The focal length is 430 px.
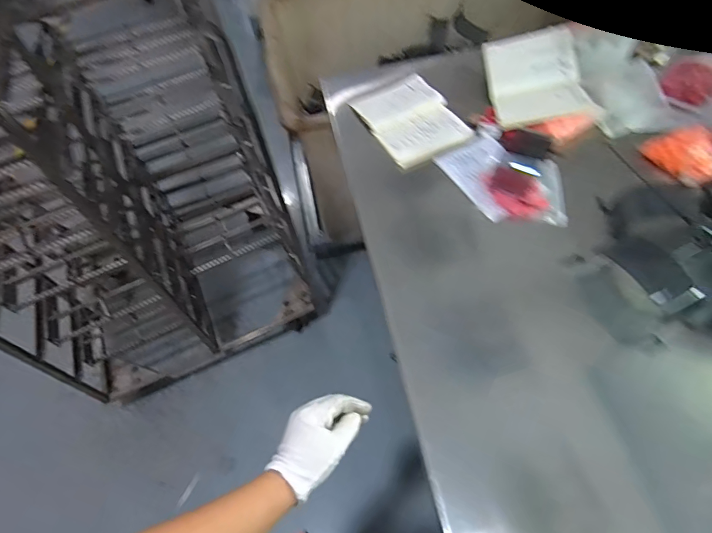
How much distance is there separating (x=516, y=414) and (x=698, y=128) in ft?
3.018

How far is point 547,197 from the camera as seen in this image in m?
0.762

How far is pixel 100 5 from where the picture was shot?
1.072m

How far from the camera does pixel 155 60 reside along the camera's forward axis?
1184 millimetres

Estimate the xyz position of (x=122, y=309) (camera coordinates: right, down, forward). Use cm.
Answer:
(-70.7, 12.9, 130.0)

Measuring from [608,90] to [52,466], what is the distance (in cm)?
196.6

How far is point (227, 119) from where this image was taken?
1.370 meters

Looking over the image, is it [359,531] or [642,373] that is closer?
[642,373]

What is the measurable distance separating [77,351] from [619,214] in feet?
4.591

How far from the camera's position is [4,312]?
1.031 meters

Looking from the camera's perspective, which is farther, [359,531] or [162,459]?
[162,459]

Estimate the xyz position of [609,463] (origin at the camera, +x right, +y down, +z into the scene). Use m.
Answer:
(0.615, 0.478, 1.041)

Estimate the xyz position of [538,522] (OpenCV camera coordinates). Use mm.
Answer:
(477, 668, 1119)

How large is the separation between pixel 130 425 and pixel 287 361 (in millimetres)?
572

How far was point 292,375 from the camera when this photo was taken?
1.538 meters

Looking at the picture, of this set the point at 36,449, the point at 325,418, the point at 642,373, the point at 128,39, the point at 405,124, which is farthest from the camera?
the point at 36,449

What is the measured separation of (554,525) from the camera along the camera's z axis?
1.080m

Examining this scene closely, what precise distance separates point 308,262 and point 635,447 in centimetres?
116.2

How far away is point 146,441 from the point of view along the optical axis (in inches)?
58.35

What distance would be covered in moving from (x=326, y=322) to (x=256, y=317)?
13.69 inches

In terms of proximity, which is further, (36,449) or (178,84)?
(36,449)

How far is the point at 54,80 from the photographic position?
1.035m

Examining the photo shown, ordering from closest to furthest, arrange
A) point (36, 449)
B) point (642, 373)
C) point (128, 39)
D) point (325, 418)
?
point (325, 418) → point (642, 373) → point (128, 39) → point (36, 449)
